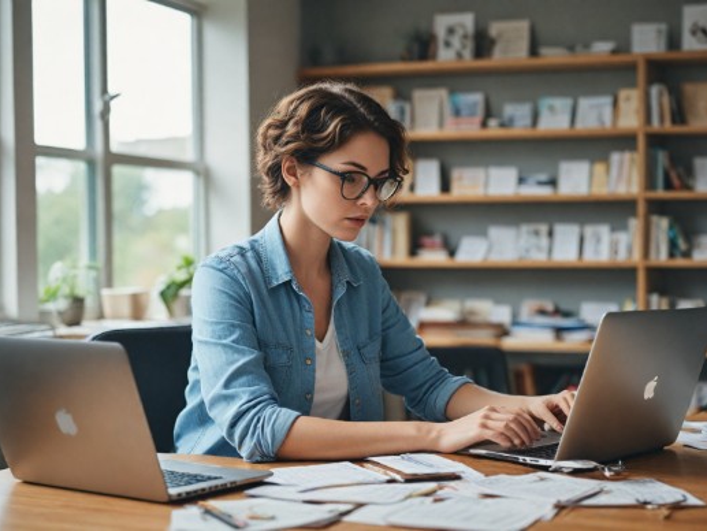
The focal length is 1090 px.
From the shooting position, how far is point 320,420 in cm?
187

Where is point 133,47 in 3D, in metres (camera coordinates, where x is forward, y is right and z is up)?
(4.60, -0.92, 0.92)

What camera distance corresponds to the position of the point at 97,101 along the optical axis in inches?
171

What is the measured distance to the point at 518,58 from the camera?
5.19 metres

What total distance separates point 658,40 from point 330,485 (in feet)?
13.1

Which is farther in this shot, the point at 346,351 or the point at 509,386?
the point at 509,386

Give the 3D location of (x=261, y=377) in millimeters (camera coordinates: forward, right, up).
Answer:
(1963, -165, -200)

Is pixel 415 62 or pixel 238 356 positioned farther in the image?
pixel 415 62

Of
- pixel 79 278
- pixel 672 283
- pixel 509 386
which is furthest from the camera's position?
pixel 672 283

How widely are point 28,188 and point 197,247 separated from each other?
1.34 m

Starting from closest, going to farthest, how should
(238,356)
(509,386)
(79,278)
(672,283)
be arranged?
(238,356) < (509,386) < (79,278) < (672,283)

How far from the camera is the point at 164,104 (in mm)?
4873

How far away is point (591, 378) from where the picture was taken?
172 centimetres

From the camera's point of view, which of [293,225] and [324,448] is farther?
[293,225]

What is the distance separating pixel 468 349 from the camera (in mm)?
2963

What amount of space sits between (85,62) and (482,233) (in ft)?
7.11

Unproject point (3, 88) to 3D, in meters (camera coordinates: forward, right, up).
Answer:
(3.81, -1.22, 0.62)

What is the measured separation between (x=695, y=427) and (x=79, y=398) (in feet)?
4.29

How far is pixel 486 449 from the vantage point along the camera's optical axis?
6.29 ft

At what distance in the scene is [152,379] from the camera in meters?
2.41

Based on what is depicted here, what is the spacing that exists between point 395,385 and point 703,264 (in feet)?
9.57

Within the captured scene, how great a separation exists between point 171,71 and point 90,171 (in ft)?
2.59

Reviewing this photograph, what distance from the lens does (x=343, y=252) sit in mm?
2370
